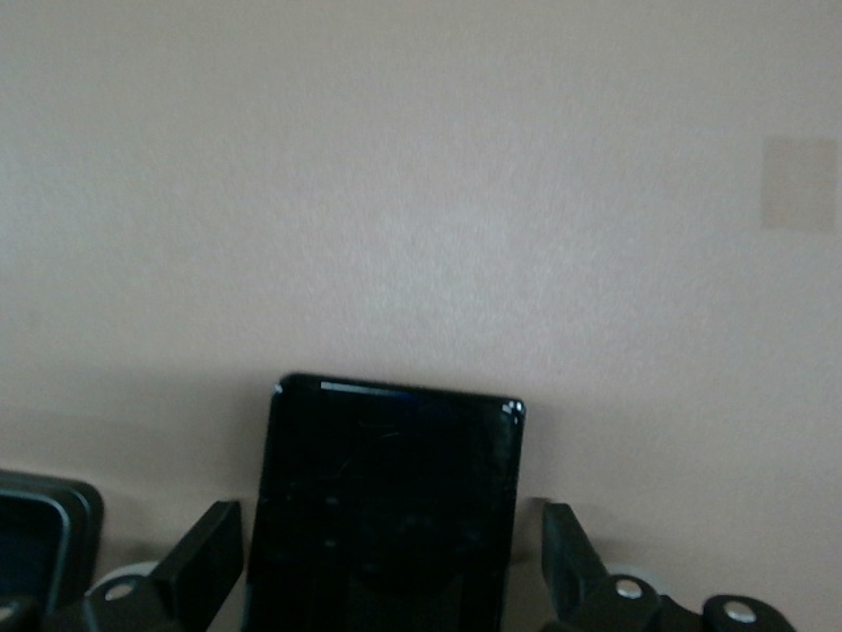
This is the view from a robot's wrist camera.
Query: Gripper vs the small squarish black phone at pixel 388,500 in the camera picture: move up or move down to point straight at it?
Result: Up.
